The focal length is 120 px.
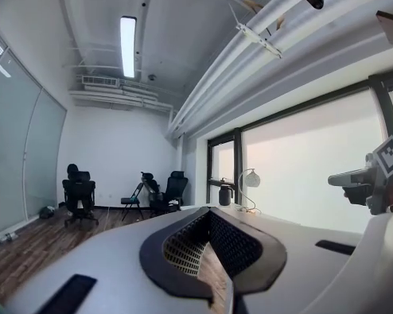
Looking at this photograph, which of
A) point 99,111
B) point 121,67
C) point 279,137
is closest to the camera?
point 279,137

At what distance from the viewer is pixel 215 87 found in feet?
3.926

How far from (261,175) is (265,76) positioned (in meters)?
1.146

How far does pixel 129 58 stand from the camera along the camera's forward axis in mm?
1460

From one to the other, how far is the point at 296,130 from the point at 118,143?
11.627ft

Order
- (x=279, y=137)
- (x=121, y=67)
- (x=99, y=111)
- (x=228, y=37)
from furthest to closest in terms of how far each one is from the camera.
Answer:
(x=99, y=111) > (x=121, y=67) > (x=228, y=37) > (x=279, y=137)

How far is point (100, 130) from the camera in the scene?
2.652 metres

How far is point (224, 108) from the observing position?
5.326 ft

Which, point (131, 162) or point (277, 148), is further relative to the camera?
point (131, 162)

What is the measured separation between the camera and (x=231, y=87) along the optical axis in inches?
43.20

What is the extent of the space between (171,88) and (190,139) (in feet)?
4.939

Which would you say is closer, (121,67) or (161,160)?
(121,67)

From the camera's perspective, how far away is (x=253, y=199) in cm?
149.8

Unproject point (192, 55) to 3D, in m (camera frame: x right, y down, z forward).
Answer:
(-0.108, -1.942, 1.870)

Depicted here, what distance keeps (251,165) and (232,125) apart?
63.8 centimetres

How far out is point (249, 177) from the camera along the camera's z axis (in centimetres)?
98.0

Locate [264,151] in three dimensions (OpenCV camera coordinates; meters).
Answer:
(0.852, -0.063, 1.373)

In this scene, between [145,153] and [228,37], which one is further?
[145,153]

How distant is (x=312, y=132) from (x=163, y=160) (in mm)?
3184

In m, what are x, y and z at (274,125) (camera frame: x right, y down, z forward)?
(0.931, -0.374, 1.232)

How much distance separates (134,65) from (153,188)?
7.823 ft

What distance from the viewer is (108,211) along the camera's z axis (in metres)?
2.491

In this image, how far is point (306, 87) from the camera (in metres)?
0.632
